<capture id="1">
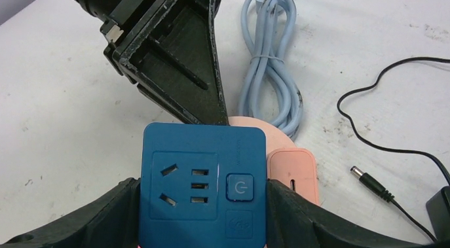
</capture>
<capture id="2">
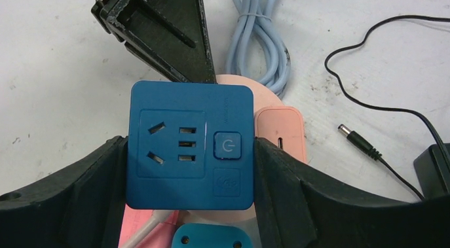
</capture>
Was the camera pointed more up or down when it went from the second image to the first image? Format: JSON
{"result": "up"}

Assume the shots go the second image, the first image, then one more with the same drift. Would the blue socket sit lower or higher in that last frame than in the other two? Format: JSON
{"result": "lower"}

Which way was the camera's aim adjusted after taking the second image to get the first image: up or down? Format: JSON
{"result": "up"}

